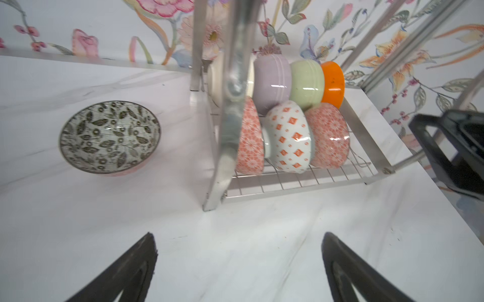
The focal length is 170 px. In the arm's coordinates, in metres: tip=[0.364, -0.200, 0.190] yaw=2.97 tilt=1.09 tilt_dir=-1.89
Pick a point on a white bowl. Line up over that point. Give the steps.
White bowl: at (215, 67)
Spot straight below the gripper: (202, 261)
Offset right in the picture ≈ -0.018 m, after correcting for the viewing angle (in raw pixels, the point is right of the landing spot)
Offset up in the picture ≈ 0.253 m
Picture right, in the arm's axes = (cos(yaw), sin(yaw)) = (cos(2.97), sin(2.97)) = (-0.985, 0.171)
Picture up, in the arm's axes = (-sin(yaw), cos(yaw)) = (-0.171, -0.985)
Move = offset right × picture right + offset up × picture up = -0.018 × (-0.985, 0.171) + 0.253 × (-0.171, -0.985) = (-0.026, -0.252) m
Target = tip + move = (0.364, -0.200) + (-0.026, -0.252) = (0.338, -0.452) m
Length of the move = √((-0.026)² + (-0.252)²) = 0.253 m
Lined up before the move (within 0.02 m)? 0.253 ≥ 0.02, so no
